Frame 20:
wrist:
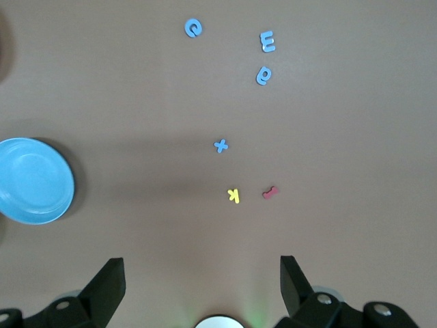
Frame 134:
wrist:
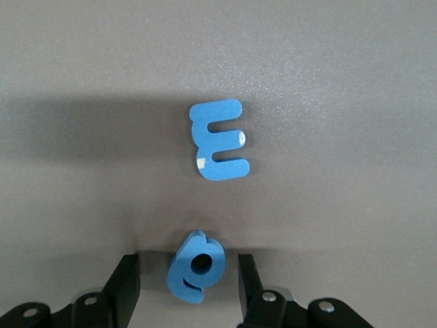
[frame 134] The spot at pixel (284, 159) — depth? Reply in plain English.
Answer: The spot at pixel (284, 159) sits about 6.0 in away.
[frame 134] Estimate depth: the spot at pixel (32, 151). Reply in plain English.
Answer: Roughly 5.7 in.
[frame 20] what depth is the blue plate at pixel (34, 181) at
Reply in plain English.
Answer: It's roughly 23.2 in from the lens.
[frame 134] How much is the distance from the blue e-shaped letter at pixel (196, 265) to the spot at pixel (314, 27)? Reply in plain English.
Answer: Just about 5.0 in.
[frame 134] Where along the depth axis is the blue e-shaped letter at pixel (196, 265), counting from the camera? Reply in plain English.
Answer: That's 6.2 in.
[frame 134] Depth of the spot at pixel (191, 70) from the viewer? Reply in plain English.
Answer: Its depth is about 5.7 in.
